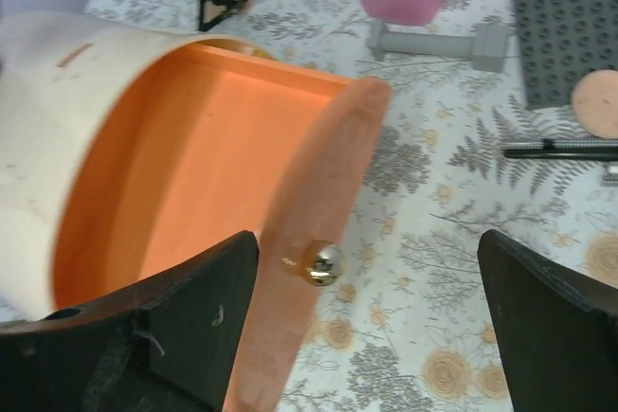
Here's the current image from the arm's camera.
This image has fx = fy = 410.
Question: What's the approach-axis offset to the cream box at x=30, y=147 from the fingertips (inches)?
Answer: about 2.6 inches

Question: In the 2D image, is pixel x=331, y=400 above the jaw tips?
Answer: no

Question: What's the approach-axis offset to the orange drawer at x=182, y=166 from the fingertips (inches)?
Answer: about 3.9 inches

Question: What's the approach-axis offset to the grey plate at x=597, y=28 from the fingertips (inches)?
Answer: about 10.7 inches

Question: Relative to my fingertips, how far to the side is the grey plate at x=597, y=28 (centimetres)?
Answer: 21.0 centimetres to the right

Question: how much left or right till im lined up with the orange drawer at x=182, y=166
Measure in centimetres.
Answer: 12.0 centimetres to the left

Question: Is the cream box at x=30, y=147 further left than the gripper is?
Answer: yes

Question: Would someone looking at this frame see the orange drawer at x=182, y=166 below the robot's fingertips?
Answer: no

